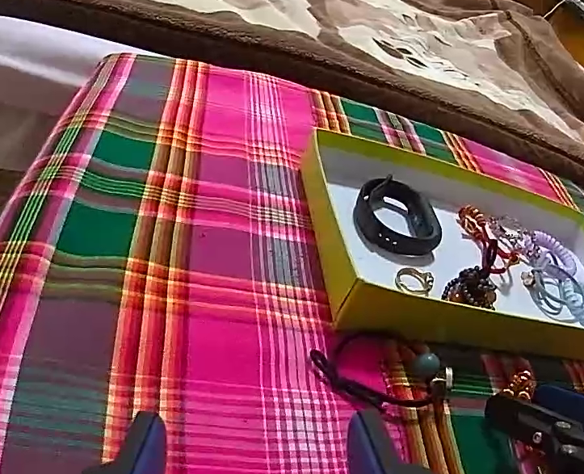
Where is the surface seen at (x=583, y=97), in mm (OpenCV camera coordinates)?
(831, -418, 1206)

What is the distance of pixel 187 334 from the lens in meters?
0.21

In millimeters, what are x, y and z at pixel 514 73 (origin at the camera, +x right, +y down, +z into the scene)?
(676, -509, 1345)

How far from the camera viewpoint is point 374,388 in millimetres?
222

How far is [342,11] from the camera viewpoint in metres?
1.12

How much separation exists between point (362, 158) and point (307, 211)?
0.07 metres

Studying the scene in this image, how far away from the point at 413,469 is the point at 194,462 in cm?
10.4

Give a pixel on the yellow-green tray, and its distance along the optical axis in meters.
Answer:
[489, 325], 0.249 meters

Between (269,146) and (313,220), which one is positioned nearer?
(313,220)

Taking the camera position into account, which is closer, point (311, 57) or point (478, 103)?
point (311, 57)

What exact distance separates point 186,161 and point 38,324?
157mm

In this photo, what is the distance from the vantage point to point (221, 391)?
194mm

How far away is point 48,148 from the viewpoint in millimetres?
281

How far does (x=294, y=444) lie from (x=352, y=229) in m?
0.15

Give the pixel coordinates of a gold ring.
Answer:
(413, 278)

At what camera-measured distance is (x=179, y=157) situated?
0.31m

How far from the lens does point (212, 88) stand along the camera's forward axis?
40.3 centimetres

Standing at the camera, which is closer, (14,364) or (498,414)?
(14,364)

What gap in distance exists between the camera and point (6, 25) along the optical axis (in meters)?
0.47

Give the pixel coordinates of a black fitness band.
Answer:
(397, 218)

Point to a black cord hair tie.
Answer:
(384,378)
